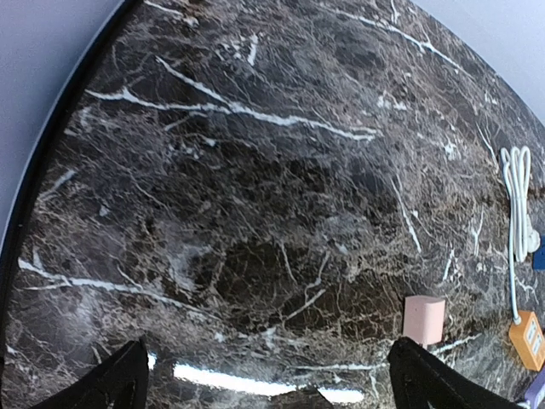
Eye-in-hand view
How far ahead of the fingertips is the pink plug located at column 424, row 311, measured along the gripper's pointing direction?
11.4 centimeters

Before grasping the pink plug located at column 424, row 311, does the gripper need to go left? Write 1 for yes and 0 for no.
0

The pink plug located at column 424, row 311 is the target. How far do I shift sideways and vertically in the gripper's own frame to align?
right by 14.7 centimeters, down by 10.0 centimeters

